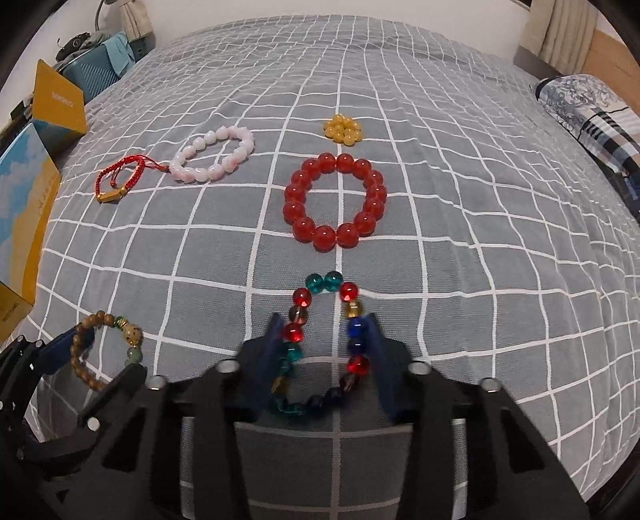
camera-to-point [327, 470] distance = 76 mm
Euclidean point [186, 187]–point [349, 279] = 138 mm
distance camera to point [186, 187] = 159 mm
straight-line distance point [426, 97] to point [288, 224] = 331 mm
